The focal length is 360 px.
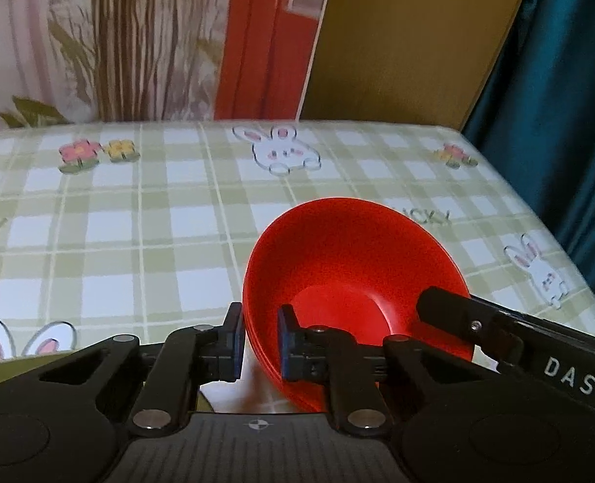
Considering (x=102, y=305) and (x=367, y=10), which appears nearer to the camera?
(x=102, y=305)

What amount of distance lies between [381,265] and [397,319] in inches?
1.33

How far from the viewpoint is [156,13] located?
241mm

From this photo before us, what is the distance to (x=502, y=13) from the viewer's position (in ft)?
1.180

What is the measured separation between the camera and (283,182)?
0.299 metres

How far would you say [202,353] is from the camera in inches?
3.75

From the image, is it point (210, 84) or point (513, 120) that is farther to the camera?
point (513, 120)

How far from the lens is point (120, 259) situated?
0.210 metres

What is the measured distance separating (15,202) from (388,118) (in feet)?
1.357

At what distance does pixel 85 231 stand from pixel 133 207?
40mm

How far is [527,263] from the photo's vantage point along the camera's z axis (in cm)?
36.2

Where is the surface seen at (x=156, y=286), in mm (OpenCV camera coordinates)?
(-84, 28, 207)

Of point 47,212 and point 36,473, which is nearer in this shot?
point 36,473

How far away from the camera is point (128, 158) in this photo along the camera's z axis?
27.1cm

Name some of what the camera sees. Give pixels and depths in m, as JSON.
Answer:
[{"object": "plant-print backdrop", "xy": [118, 8], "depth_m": 0.226}, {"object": "bunny-checked tablecloth", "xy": [71, 237], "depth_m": 0.207}]

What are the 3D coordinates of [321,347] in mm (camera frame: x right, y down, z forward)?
(7, 31, 104)

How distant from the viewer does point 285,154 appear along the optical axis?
0.325 meters

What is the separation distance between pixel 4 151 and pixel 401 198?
0.370 meters
